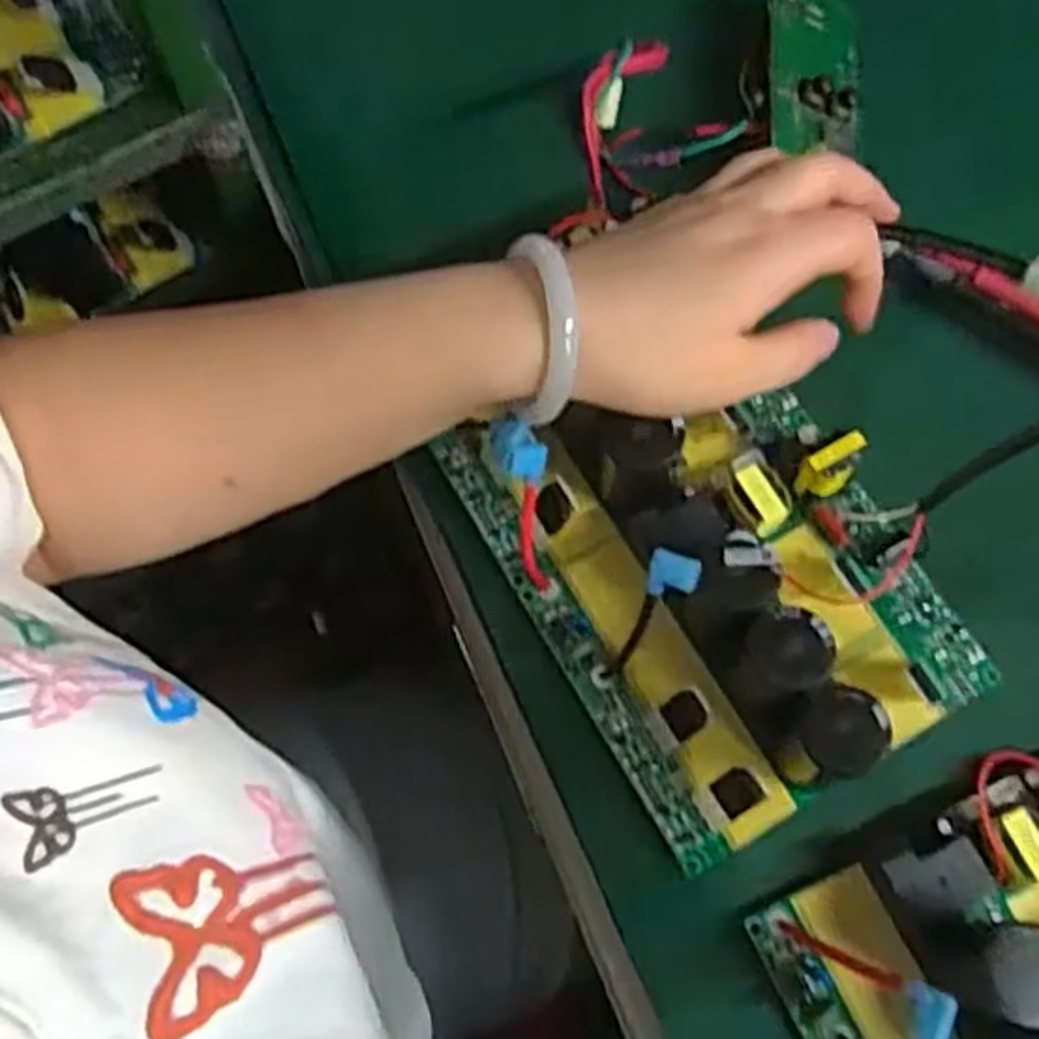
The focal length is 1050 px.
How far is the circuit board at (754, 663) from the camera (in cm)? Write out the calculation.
Endpoints: (455, 431), (716, 864)
Actual span ≈ 18.4 cm
Apparent span = √((716 - 455)² + (864 - 431)²) = 506 px
Depth = focal length · actual span / apparent span = 1050 · 18.4 / 506 = 38.2 cm
